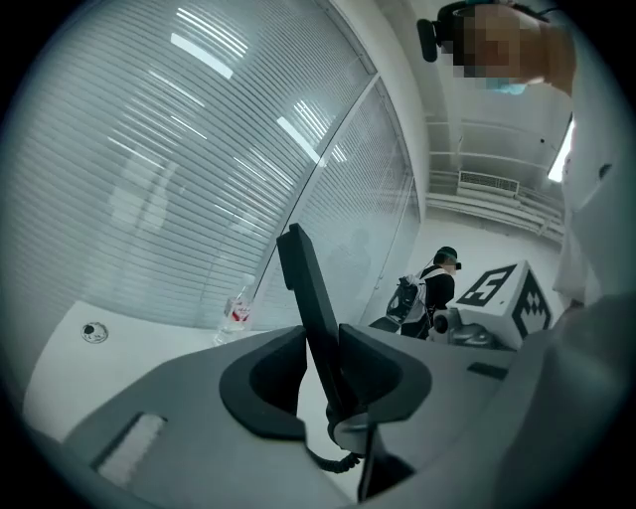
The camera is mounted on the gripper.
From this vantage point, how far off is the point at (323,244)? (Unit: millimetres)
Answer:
About 687 millimetres
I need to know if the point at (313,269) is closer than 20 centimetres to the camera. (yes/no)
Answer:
Yes
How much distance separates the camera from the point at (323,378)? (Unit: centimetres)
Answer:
About 8.6 centimetres
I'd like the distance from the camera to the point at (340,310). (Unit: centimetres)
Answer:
About 98.1 centimetres
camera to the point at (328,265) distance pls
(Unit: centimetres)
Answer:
About 75.9 centimetres
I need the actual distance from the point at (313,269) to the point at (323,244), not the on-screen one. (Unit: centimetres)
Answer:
About 57.9 centimetres
